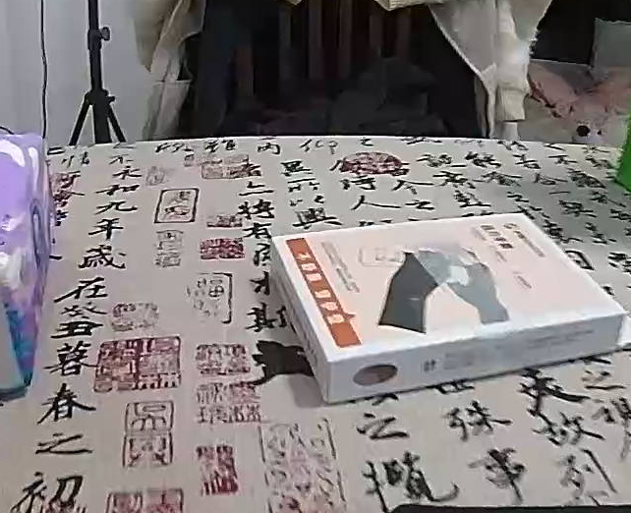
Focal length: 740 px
1. Let me check the distance from the calligraphy tablecloth near (207, 451) to the white flat box near (453, 304). Measure in cm.
11.3 cm.
2. How far off is the point at (350, 142) from the point at (497, 88) (cm)?
80.5 cm.
3. Work out how far the calligraphy tablecloth near (207, 451) is from the camera's viewpoint. Measure in cm.
24.4 cm.
4. what is distance of the white flat box near (453, 304) to the camera
Measure in cm.
28.8 cm.
5. Could you estimate how far the point at (200, 162) is from the camera (cm)?
46.7 cm.
6. Give an estimate of the distance between the point at (200, 162) and the point at (302, 119). Measure in cm.
75.6 cm.
